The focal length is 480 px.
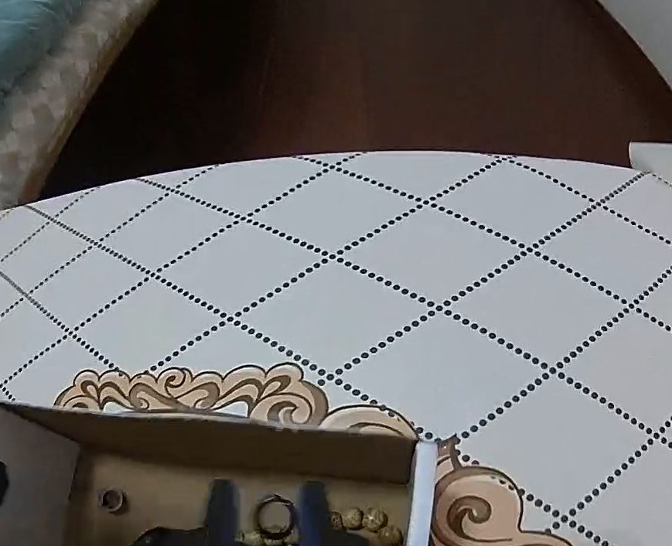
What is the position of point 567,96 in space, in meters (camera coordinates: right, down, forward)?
(0.540, -0.430, 0.962)

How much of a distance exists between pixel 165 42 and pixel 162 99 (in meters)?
0.38

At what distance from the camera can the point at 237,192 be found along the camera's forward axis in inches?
11.30

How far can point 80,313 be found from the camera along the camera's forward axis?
0.26 meters

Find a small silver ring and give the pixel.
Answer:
(272, 512)

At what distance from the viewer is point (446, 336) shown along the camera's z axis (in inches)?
8.54

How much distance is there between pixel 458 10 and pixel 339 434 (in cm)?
141.8

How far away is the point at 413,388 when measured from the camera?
0.20 m

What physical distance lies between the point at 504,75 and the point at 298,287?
3.308ft

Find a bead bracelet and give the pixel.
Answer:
(367,520)

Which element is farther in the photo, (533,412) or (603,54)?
(603,54)

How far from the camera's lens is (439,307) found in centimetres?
22.5

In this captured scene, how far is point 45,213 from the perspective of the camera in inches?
12.53

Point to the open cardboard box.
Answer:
(23, 514)

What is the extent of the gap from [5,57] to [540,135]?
3.006 feet

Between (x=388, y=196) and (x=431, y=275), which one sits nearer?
(x=431, y=275)

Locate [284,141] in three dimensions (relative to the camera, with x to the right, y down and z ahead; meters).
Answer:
(-0.099, -0.277, 0.971)

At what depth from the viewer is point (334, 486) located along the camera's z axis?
7.18 inches

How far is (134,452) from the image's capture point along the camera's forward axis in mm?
193
